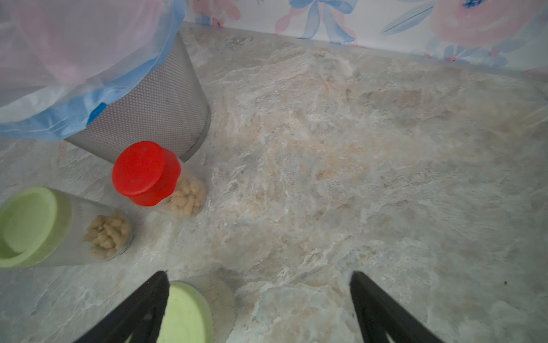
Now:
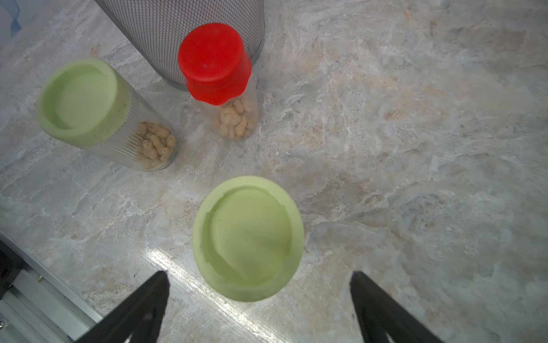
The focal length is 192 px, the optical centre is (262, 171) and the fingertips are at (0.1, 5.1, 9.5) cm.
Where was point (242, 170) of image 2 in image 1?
[194, 245]
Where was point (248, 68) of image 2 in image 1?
[173, 172]
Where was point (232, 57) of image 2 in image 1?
[155, 171]
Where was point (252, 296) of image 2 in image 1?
out of view
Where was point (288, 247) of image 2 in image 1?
out of view
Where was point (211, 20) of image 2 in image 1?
[147, 131]
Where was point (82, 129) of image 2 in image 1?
[25, 256]
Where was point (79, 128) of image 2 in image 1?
[24, 254]
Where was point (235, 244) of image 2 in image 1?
out of view
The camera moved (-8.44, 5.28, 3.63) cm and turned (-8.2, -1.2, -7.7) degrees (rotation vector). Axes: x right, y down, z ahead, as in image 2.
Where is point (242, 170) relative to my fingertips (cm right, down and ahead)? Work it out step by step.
Same point in image 1: (194, 245)
Lens distortion: small
Corrected for the turn = (194, 245) rotated by (8.2, 1.2, 7.7) degrees = (194, 206)
Parallax in x = 194 − 242 = -48 px
Pixels from centre = 194 − 262 = -68 px
Depth = (focal length × move right − pixels from centre × move ahead) ÷ parallax = (192 × (-8.44) − (-68) × 3.63) ÷ (-48) = (-1620.48 − (-246.84)) ÷ (-48) = -1373.64 ÷ (-48) = 28.6 cm
Right of the camera = (x − centre x) × depth ÷ focal length = (242 − 262) × 28.6 ÷ 192 = -3.0 cm
Down from the camera = (y − centre y) × depth ÷ focal length = (170 − 171) × 28.6 ÷ 192 = -0.1 cm
From the fingertips = (right, down, depth) − fingertips = (-3.0, -0.1, 28.6) − (0.1, 5.1, 9.5) = (-3.1, -5.2, 19.1) cm
Between the fingers? no
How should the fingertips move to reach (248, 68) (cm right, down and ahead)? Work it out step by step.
Same point in image 1: (173, 172)
Lens distortion: small
Corrected for the turn = (173, 172) rotated by (8.2, 1.2, 7.7) degrees = (179, 133)
Parallax in x = 179 − 248 = -69 px
Pixels from centre = 179 − 262 = -83 px
Depth = (focal length × move right − pixels from centre × move ahead) ÷ parallax = (192 × (-8.44) − (-83) × 3.63) ÷ (-69) = (-1620.48 − (-301.29)) ÷ (-69) = -1319.19 ÷ (-69) = 19.1 cm
Right of the camera ≈ -1.4 cm
Down from the camera ≈ -9.6 cm
From the fingertips = (right, down, depth) − fingertips = (-1.4, -9.6, 19.1) − (0.1, 5.1, 9.5) = (-1.5, -14.7, 9.6) cm
Between the fingers? no
